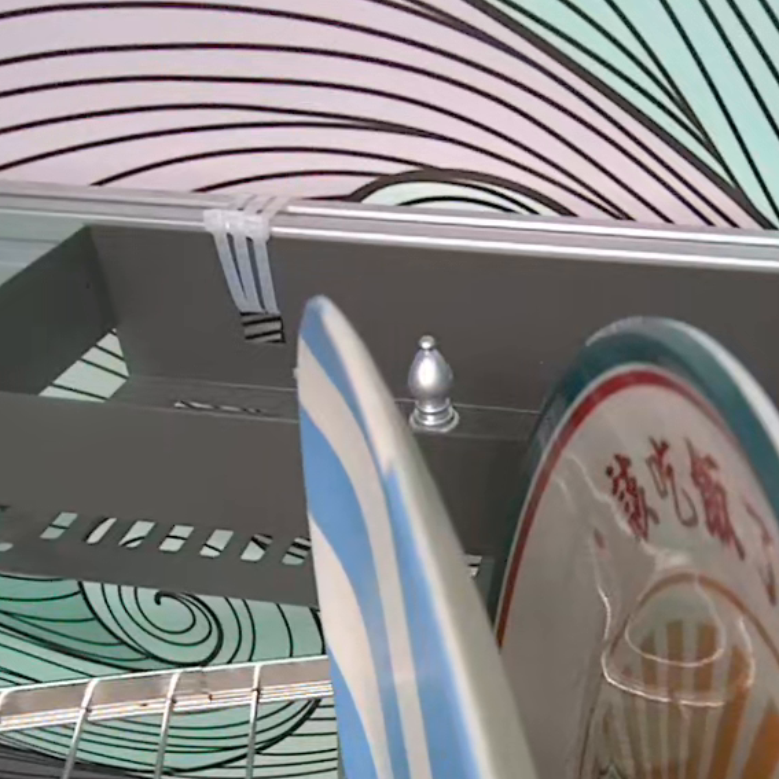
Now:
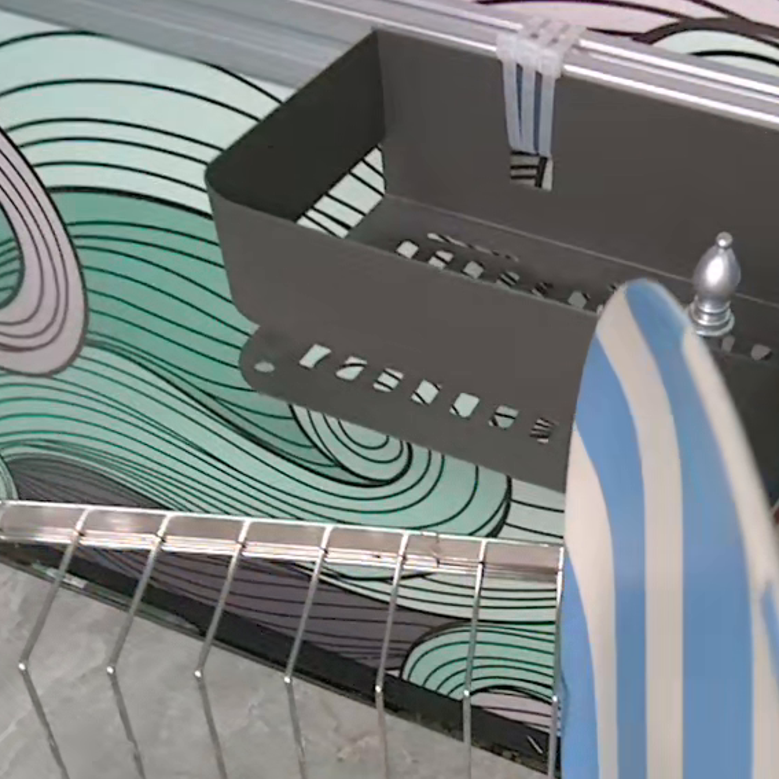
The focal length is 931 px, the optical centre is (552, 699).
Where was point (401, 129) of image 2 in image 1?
[132, 312]
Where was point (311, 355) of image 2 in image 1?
[55, 526]
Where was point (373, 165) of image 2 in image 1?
[109, 350]
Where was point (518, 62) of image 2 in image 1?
[227, 231]
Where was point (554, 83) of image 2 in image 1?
[265, 244]
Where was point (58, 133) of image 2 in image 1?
out of view
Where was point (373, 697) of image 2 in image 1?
out of view
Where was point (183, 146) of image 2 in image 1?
out of view
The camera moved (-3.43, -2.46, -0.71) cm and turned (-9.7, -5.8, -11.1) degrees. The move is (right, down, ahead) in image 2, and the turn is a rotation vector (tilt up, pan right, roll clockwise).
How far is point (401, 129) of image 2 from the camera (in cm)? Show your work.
In image 1: (132, 312)
Lens distortion: small, but non-square pixels can throw off triangulation
Depth: about 35.0 cm
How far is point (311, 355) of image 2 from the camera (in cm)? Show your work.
In image 1: (55, 526)
Lens distortion: small, but non-square pixels can throw off triangulation
Depth: about 28.5 cm
